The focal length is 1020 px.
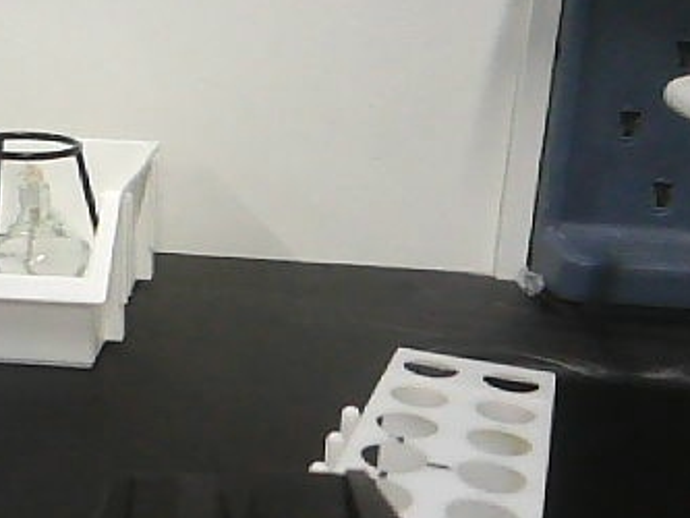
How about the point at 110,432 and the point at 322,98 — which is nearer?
the point at 110,432

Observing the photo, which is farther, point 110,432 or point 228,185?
point 228,185

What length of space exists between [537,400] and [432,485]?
9.2 cm

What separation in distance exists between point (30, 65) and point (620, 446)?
0.56 m

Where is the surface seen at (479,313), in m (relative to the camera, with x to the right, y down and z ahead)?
(0.103, 0.043, 0.808)

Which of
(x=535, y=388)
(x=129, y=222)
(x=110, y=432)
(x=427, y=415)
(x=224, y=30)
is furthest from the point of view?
(x=224, y=30)

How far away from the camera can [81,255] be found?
0.73 metres

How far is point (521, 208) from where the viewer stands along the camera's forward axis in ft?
2.92

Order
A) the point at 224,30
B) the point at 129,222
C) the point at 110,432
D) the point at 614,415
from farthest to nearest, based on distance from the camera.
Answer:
the point at 224,30, the point at 129,222, the point at 614,415, the point at 110,432

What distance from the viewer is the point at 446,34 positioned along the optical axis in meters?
0.86

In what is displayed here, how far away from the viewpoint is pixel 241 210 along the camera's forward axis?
89.8cm

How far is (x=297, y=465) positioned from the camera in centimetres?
55.0

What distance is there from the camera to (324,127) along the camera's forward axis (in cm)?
87.8

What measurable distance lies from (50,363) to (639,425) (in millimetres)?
367

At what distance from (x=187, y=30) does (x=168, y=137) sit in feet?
0.30

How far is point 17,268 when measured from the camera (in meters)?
0.69

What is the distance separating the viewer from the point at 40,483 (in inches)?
20.01

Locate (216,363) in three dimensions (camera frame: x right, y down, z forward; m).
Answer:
(-0.085, 0.070, 0.676)

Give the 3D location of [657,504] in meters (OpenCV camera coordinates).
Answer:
(0.163, 0.130, 0.563)

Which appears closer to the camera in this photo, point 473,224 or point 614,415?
point 614,415

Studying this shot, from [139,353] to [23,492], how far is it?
0.627 feet

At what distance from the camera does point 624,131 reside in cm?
85.8

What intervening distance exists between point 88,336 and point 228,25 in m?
0.33
